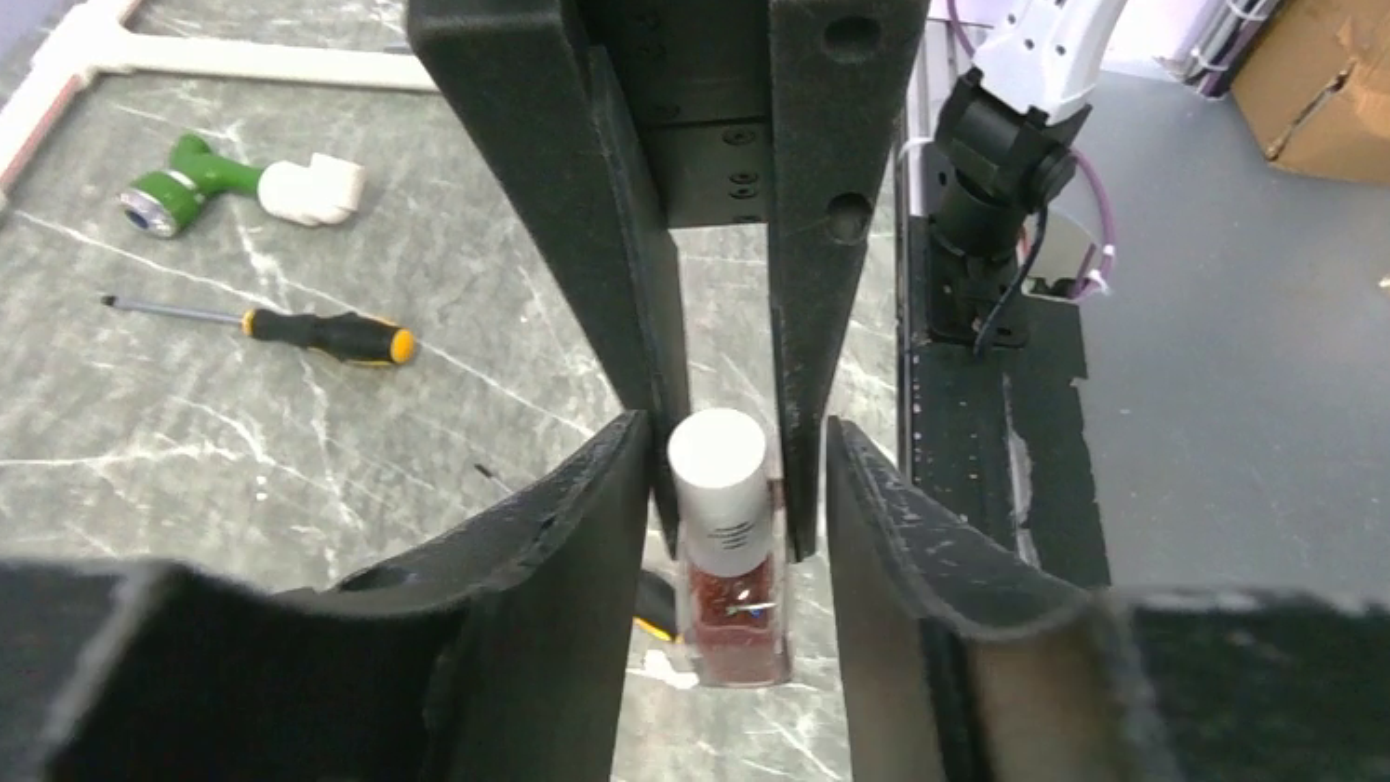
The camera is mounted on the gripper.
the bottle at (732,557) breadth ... 18 millimetres
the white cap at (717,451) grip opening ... 14 millimetres
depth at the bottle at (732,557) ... 141 millimetres
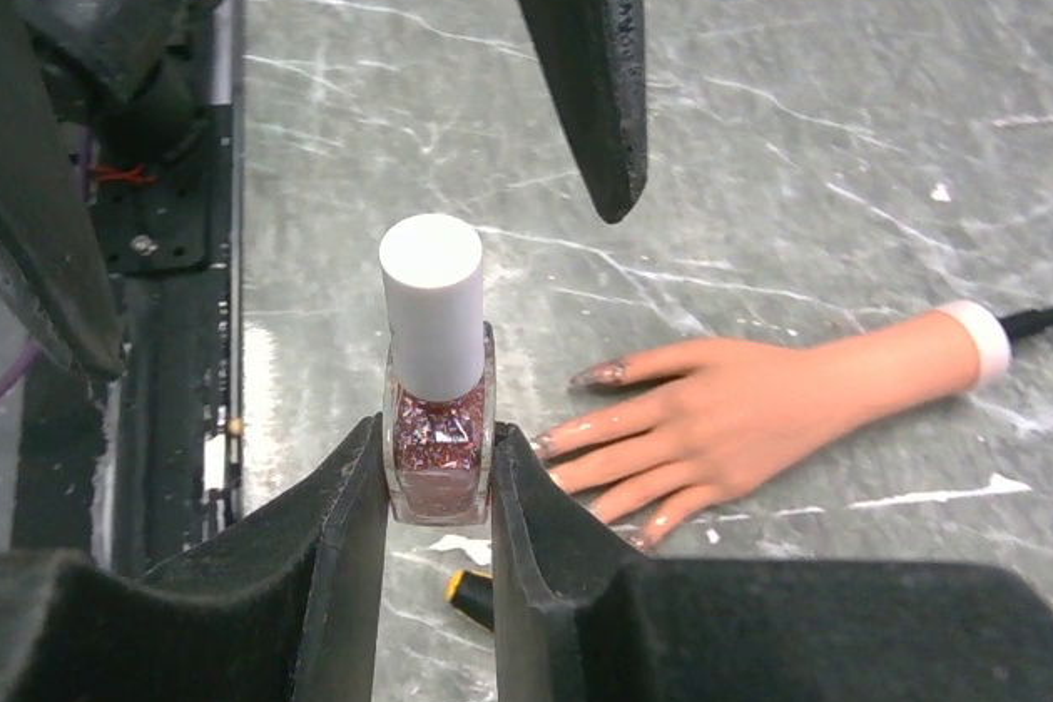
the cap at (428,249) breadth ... 15 millimetres
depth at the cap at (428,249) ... 107 millimetres
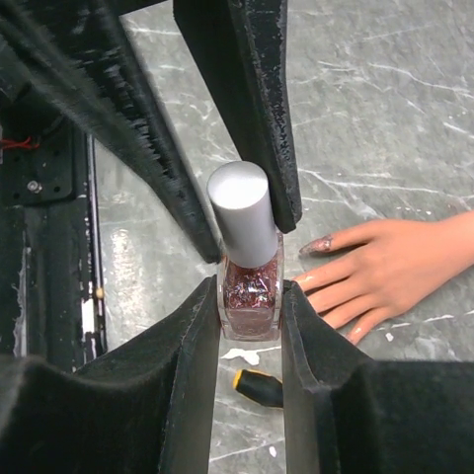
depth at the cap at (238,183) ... 107 millimetres
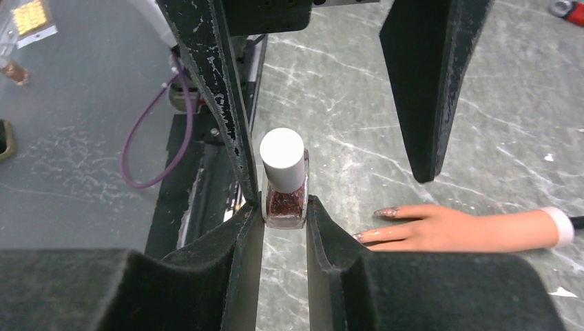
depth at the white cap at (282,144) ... 105 millimetres
